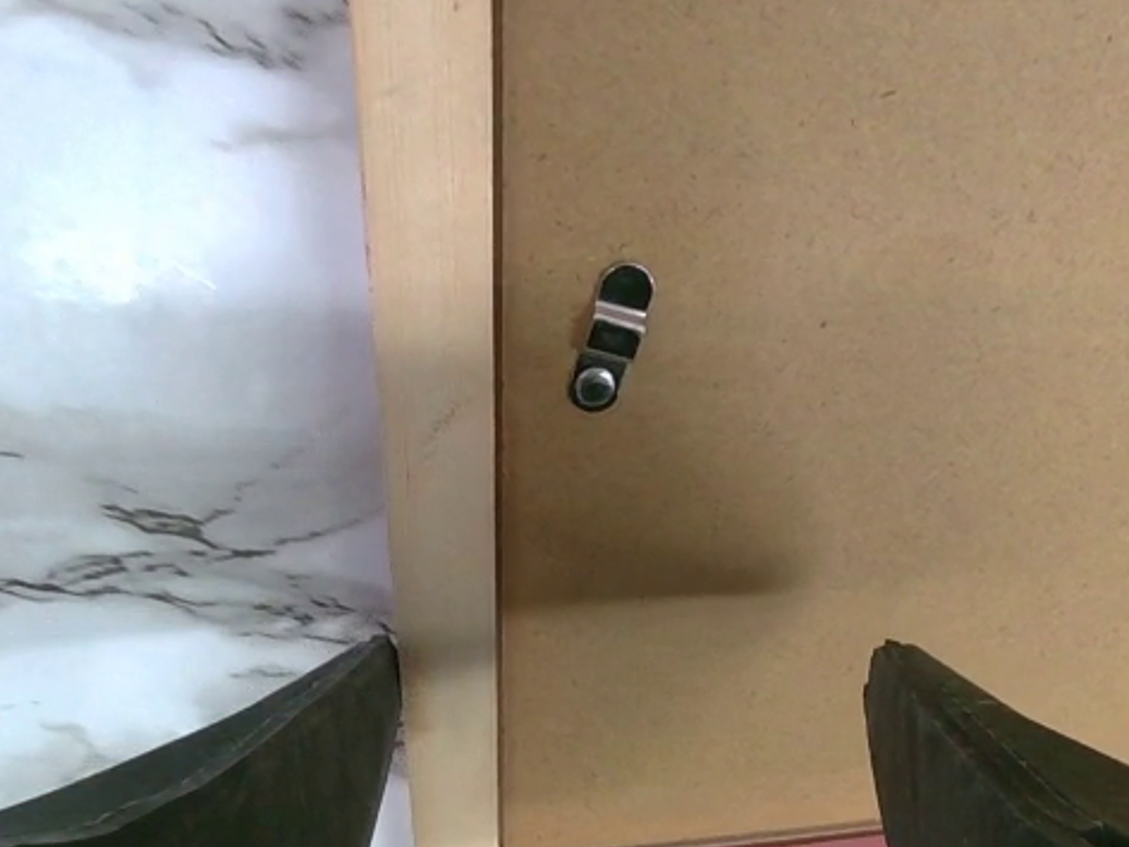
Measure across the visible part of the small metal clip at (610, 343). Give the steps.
Physical span ≈ 2.3 cm
Opposite edges: (592, 410), (634, 263)
Apparent span = √((634 − 592)² + (410 − 263)²) = 153 px
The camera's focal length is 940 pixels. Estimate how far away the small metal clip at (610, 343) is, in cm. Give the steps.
Distance from the camera = focal length × physical span ÷ apparent span = 940 × 2.3 ÷ 153 = 14.1 cm
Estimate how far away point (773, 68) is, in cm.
12.6
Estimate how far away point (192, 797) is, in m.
0.085
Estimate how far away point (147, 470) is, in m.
0.141
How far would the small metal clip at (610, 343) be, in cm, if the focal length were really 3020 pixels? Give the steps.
Distance from the camera = focal length × physical span ÷ apparent span = 3020 × 2.3 ÷ 153 = 45.4 cm
